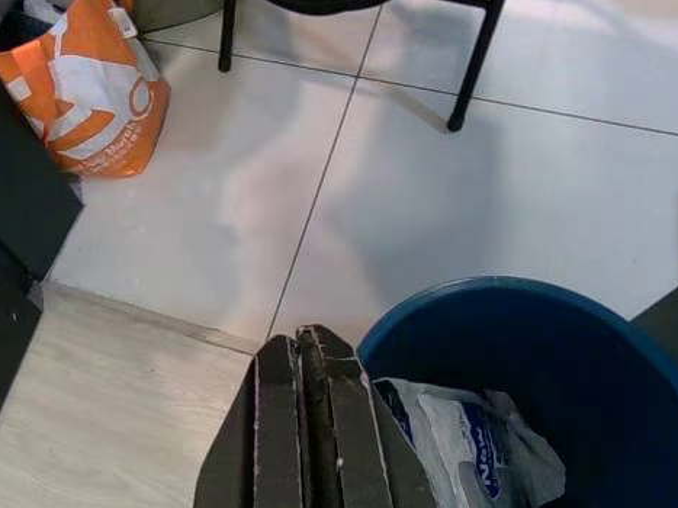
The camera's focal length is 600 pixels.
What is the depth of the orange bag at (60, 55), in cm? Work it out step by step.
Physical size ≈ 17.9 cm
Edge pixels: (9, 89), (123, 15)
Size in pixels = √((123 − 9)² + (89 − 15)²) = 136 px
Depth = focal length × physical size / size in pixels = 600 × 17.9 / 136 = 79.0 cm
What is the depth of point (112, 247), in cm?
91.0
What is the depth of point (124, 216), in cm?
93.0
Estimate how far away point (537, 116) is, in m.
0.93
